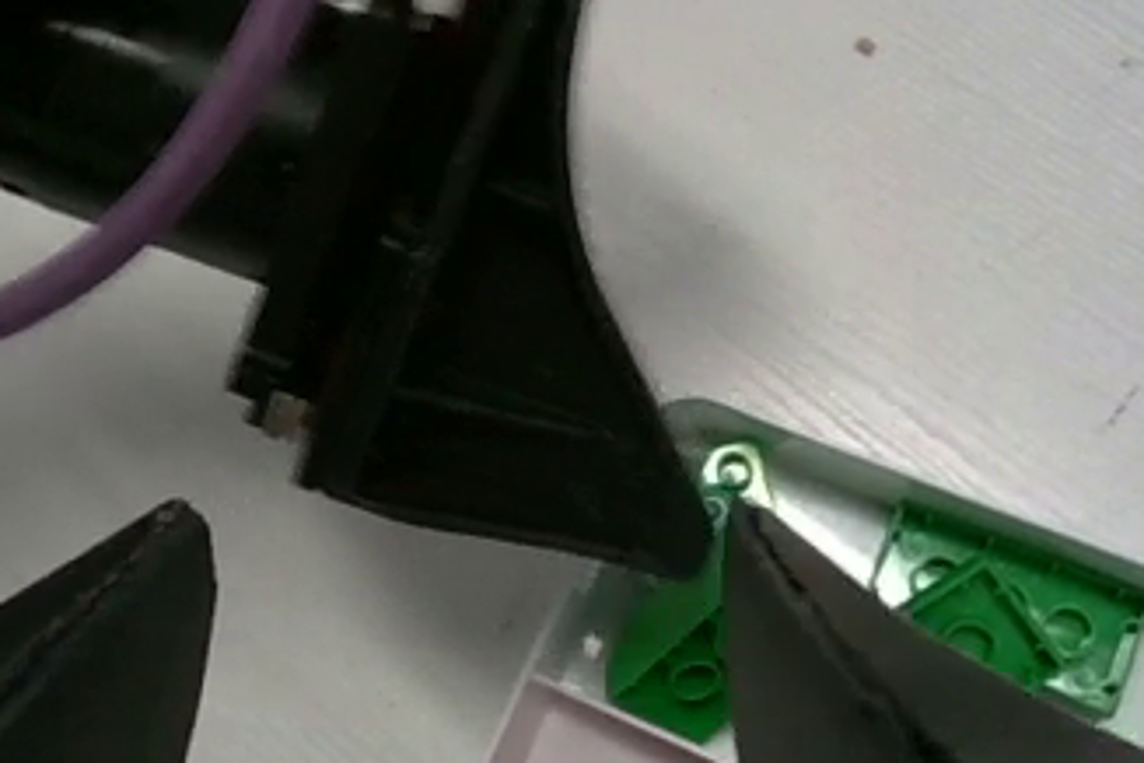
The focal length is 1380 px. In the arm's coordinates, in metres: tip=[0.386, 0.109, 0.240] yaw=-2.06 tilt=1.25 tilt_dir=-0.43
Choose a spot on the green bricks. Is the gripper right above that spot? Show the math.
Green bricks: at (995, 593)
Where the gripper would land: (661, 738)
Gap right in the picture ≈ 0.082 m
Gap up in the picture ≈ 0.033 m
Picture right, in the arm's axes = (cos(yaw), sin(yaw)) = (cos(-2.06), sin(-2.06)) = (-0.470, -0.883)
Picture up, in the arm's axes = (-sin(yaw), cos(yaw)) = (0.883, -0.470)
Move = gap right × picture right + gap up × picture up = 0.082 × (-0.470, -0.883) + 0.033 × (0.883, -0.470) = (-0.009, -0.088) m
Target = tip + move = (0.386, 0.109) + (-0.009, -0.088) = (0.377, 0.021) m
Distance to move = √((-0.009)² + (-0.088)²) = 0.088 m
Lined up (within 0.02 m)? 0.088 ≥ 0.02, so no
